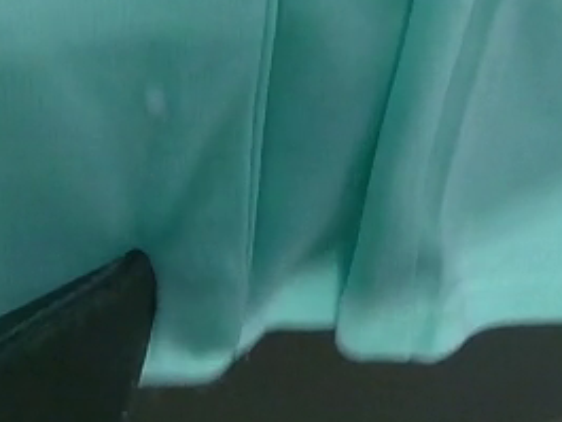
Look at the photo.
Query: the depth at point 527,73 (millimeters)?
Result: roughly 157 millimeters
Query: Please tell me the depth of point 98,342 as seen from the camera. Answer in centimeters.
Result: roughly 13.3 centimeters
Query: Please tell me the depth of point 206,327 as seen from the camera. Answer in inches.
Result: roughly 6.3 inches
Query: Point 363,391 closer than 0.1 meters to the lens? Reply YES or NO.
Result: NO
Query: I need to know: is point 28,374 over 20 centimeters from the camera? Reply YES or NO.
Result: NO
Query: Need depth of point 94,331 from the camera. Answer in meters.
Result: roughly 0.131 meters
